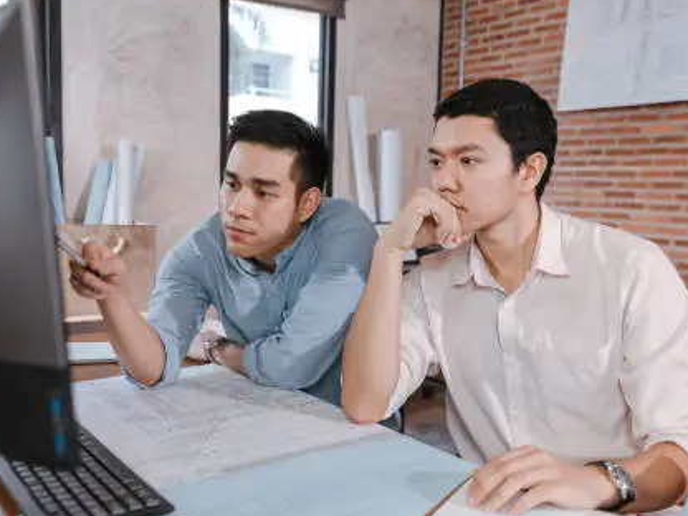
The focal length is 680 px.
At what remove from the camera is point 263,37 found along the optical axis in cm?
374

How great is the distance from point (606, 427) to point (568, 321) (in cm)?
23

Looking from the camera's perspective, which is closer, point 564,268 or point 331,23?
point 564,268

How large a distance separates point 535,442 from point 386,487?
0.59 m

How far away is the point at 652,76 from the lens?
333cm

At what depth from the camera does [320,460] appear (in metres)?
0.95

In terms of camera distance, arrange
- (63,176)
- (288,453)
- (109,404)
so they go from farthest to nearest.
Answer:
(63,176)
(109,404)
(288,453)

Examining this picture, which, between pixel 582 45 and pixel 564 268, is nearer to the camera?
pixel 564 268

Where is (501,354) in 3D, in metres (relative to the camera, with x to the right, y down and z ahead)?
(0.31, 0.19, 1.35)

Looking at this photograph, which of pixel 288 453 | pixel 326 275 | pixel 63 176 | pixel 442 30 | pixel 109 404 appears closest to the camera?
pixel 288 453

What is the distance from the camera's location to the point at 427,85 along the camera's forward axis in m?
4.27

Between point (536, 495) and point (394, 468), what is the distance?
22 cm

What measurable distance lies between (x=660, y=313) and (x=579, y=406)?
0.25 meters

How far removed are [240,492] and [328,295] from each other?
593mm

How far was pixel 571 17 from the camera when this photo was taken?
3.66 metres

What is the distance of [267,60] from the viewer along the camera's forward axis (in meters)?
3.77

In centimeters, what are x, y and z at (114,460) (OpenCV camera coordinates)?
(-29, 26, 88)

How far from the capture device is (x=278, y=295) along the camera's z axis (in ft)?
5.08

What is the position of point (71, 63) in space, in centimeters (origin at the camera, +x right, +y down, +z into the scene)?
(-119, -85, 300)

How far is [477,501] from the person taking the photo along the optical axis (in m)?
0.78

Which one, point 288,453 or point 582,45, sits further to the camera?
point 582,45

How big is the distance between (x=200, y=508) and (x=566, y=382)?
2.61 feet

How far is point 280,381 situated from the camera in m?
1.32
